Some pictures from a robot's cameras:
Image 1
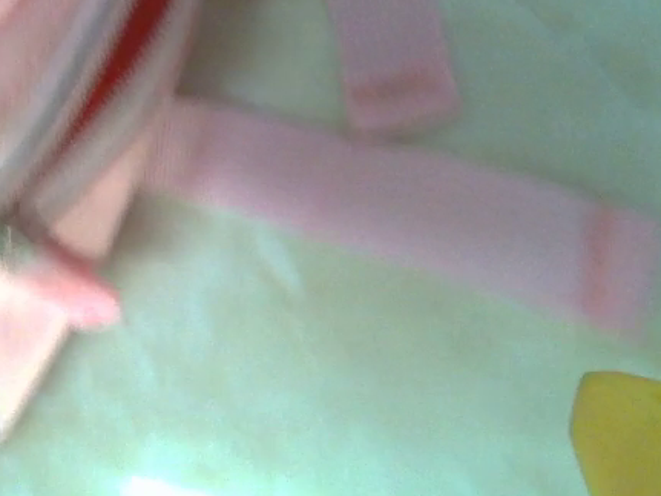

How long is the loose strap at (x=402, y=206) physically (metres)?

~0.121 m.

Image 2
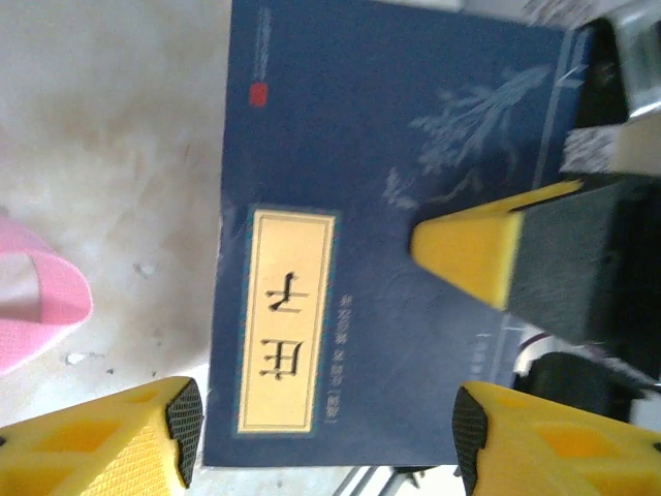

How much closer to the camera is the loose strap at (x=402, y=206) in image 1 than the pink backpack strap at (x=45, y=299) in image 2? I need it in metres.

0.032 m.

